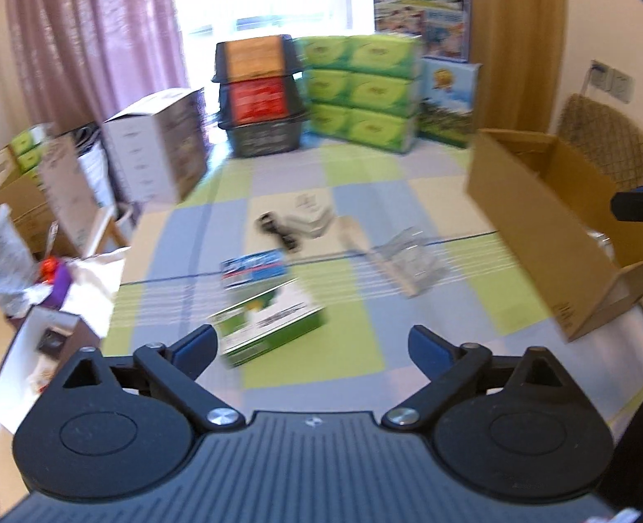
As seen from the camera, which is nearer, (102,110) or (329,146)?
(329,146)

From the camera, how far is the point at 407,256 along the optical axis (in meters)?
0.42

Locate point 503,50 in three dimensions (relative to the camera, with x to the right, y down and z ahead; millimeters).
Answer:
(539, -607, 623)

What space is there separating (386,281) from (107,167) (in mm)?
1565

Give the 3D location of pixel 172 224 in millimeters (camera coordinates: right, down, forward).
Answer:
(-257, -63, 484)

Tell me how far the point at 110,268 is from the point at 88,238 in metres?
0.38

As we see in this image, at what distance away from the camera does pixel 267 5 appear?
123.0 centimetres

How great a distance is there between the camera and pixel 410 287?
1.239 feet

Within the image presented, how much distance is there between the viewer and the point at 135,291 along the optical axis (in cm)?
38.4

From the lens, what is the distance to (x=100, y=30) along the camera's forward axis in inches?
33.33

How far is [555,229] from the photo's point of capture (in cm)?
29.9

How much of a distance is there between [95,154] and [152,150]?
1.05 metres

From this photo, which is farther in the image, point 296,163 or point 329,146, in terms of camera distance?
point 329,146

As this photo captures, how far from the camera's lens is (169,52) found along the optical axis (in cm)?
106.6

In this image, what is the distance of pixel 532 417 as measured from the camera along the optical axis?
2.04 inches

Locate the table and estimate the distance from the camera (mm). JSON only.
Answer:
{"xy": [361, 205], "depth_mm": 500}

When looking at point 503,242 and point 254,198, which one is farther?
point 254,198

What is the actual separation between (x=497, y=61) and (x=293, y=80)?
0.62 metres
